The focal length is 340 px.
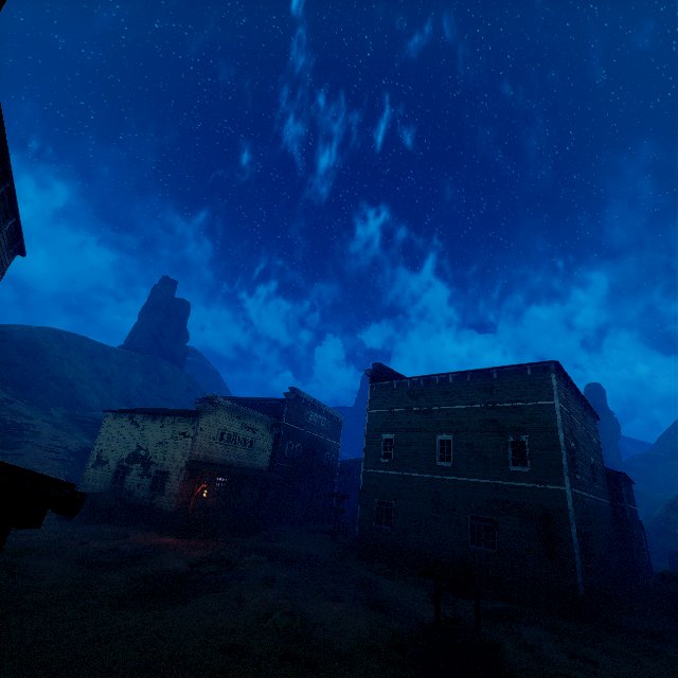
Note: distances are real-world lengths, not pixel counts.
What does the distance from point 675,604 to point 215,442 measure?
2795cm

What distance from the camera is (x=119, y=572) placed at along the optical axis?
12.4 m

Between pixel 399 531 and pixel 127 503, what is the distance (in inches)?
732

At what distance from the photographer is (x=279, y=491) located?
33.5 m

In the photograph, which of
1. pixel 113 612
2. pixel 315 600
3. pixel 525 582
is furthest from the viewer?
pixel 525 582

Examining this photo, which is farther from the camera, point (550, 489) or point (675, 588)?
point (675, 588)

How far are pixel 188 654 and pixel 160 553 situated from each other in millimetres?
10015

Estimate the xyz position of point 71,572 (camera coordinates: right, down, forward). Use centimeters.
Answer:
(-931, 813, 1180)

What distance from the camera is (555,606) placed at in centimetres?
1442

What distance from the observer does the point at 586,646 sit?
11.3 m

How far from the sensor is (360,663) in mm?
8203

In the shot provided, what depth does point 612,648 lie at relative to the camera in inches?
439

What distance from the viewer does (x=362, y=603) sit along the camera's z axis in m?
12.7

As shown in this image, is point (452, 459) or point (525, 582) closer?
point (525, 582)

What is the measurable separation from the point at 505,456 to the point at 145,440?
80.3 feet

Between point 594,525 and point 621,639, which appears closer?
point 621,639

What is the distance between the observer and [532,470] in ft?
54.6

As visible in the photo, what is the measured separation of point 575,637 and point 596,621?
323 centimetres

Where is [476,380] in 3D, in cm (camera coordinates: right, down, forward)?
(816, 249, 2017)

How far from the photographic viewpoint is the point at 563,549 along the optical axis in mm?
14836

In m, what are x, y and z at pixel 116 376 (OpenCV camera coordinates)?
(-49.01, 8.26, 74.50)

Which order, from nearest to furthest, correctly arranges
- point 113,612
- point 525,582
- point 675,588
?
point 113,612, point 525,582, point 675,588

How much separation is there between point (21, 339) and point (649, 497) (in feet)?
394
